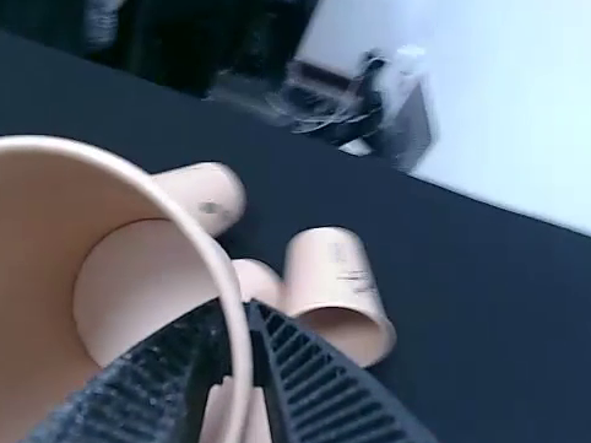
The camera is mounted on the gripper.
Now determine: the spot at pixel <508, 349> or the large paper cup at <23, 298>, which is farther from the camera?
spot at pixel <508, 349>

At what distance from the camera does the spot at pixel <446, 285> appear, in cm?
48.3

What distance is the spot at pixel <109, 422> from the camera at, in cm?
8.8

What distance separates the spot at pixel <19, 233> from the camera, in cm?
14.8

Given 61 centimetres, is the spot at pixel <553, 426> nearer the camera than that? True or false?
true

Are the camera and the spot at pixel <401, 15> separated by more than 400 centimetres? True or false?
false

